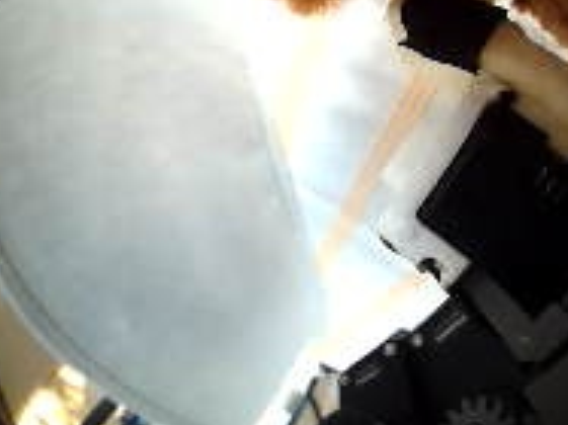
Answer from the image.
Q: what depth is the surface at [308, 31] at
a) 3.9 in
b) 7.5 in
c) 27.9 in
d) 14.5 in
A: a
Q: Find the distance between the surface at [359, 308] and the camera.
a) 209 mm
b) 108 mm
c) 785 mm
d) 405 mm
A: a
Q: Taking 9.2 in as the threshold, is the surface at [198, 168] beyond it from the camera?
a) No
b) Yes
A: a
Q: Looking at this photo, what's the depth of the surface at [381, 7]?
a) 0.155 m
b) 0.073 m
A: b
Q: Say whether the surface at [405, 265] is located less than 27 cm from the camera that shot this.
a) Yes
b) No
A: a
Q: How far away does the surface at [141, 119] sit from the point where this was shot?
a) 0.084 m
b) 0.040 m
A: a
